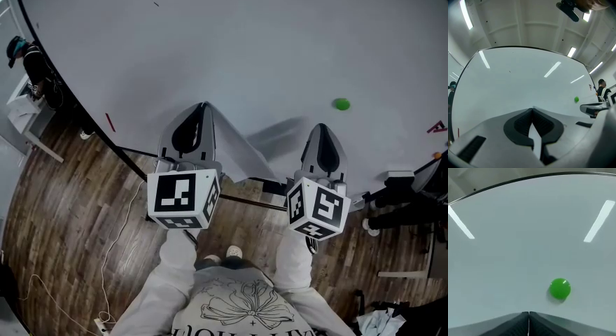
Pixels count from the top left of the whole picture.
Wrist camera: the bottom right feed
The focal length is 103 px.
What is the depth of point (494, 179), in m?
2.073
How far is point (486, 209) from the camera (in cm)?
29.8
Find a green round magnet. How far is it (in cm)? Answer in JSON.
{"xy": [560, 289], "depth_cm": 14.5}
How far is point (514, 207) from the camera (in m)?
0.264
